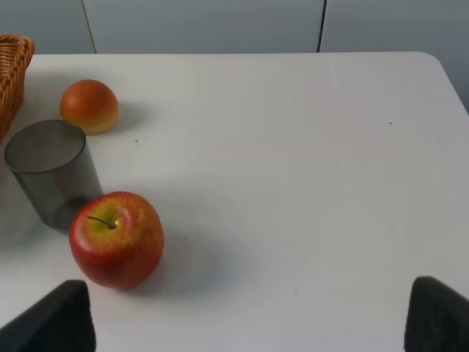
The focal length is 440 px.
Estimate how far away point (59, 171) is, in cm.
37.6
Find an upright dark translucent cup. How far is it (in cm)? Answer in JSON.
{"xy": [53, 171], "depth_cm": 37.2}
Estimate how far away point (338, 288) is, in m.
0.398
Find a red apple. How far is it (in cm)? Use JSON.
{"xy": [116, 240], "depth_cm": 35.9}
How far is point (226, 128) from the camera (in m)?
0.546
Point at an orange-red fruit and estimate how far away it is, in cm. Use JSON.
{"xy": [89, 105], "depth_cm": 51.6}
